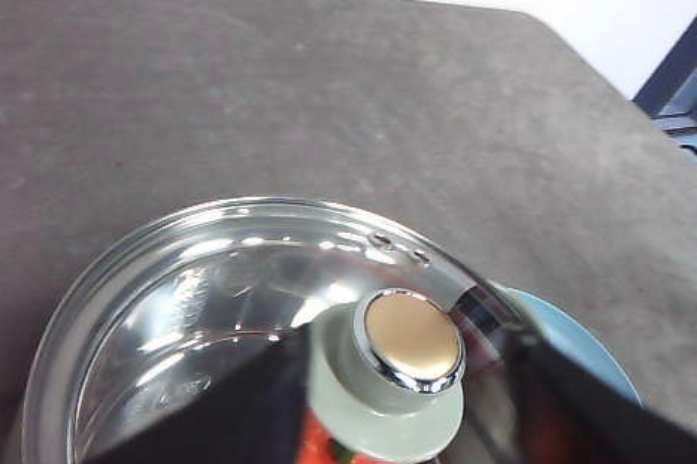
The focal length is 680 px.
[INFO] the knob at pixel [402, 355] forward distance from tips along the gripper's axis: 3.5 inches.
